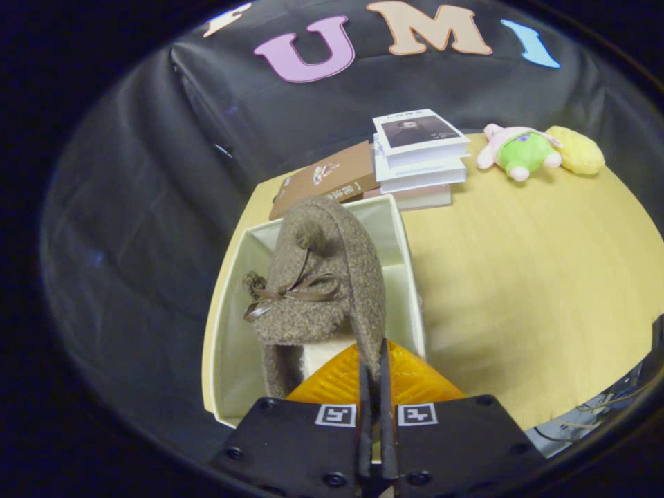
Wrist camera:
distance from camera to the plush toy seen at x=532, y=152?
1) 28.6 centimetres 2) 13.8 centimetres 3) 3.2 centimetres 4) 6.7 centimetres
1
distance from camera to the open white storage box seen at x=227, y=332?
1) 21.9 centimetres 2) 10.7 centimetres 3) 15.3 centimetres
1
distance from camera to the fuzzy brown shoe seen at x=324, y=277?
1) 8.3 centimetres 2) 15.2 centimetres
2
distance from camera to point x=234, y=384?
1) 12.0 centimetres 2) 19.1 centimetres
2
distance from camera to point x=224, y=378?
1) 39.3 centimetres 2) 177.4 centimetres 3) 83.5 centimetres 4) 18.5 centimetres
4
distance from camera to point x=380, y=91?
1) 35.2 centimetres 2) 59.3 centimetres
2
